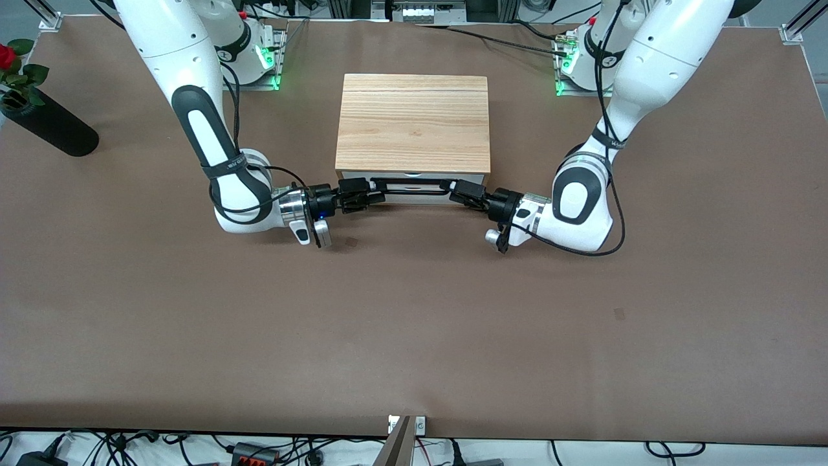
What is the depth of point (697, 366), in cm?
100.6
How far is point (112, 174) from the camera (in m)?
1.179
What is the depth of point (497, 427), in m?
0.964
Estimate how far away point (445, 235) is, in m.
1.117
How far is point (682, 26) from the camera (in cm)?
60.4
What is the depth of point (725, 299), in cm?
105.8
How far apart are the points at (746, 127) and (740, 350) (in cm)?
64.7
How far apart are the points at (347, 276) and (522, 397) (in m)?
0.513
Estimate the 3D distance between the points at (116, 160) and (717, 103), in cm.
174.1
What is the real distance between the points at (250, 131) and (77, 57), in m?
0.622
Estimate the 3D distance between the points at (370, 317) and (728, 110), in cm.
118.8
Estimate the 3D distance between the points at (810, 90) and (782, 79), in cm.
8.0
